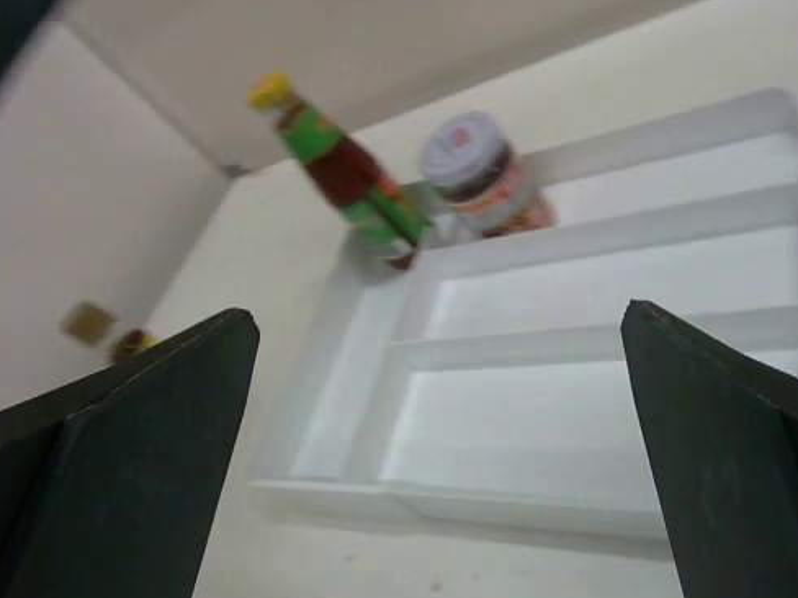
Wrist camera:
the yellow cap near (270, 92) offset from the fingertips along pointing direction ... 28.0 cm.
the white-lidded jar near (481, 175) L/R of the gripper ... Right.
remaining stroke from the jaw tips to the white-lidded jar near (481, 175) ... 22.1 cm.
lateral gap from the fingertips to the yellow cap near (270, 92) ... Left: 12.3 cm.
